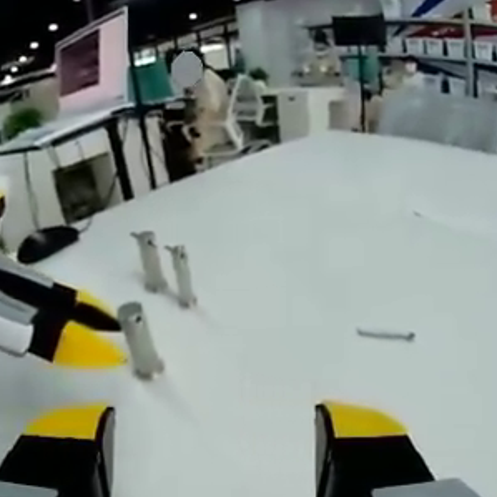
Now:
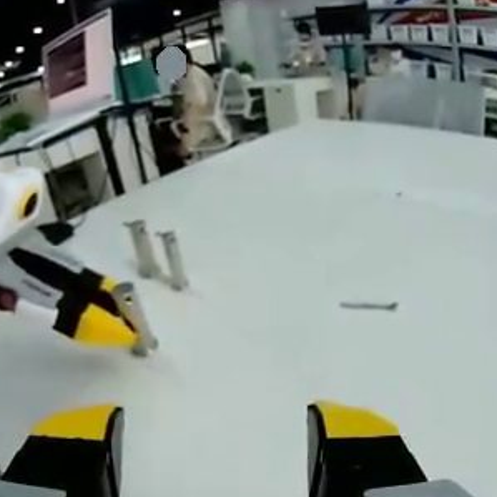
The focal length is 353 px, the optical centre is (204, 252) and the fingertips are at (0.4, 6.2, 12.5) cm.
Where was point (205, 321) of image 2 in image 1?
[212, 342]
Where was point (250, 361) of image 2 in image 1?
[259, 387]
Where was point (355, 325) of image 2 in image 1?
[369, 351]
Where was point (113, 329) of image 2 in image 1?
[100, 349]
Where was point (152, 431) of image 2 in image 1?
[154, 456]
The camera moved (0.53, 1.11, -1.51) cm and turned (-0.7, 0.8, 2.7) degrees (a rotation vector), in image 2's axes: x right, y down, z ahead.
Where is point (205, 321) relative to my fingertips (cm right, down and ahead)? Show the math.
Match in image 1: (212, 342)
Lens distortion: small
With the camera's turn undone = (212, 342) rotated by (0.7, -0.8, -2.7) degrees = (211, 337)
Shift in y = 337 − 321 = 16 px
Pixels from centre = 337 − 252 = 85 px
Depth = (focal length × move down − pixels from centre × move ahead) / shift = (353 × 1.11 − 85 × (-1.51)) / 16 = (391.83 − (-128.35)) / 16 = 520.18 / 16 = 32.5 cm
Right of the camera = (x − centre x) × depth / focal length = (205 − 204) × 32.5 / 353 = 0.1 cm
Down from the camera = (y − centre y) × depth / focal length = (321 − 252) × 32.5 / 353 = 6.4 cm
From the fingertips = (right, down, depth) − fingertips = (0.1, 6.4, 32.5) − (0.4, 6.2, 12.5) = (-0.3, 0.2, 20.0) cm
Between the fingers? no
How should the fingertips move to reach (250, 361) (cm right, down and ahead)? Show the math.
Match in image 1: (259, 387)
Lens distortion: too large to triangulate
Depth by eye ≈ 26.4 cm
Right of the camera ≈ 3.6 cm
Down from the camera ≈ 8.5 cm
From the fingertips = (right, down, depth) − fingertips = (3.6, 8.5, 26.4) − (0.4, 6.2, 12.5) = (3.2, 2.3, 13.9) cm
Between the fingers? no
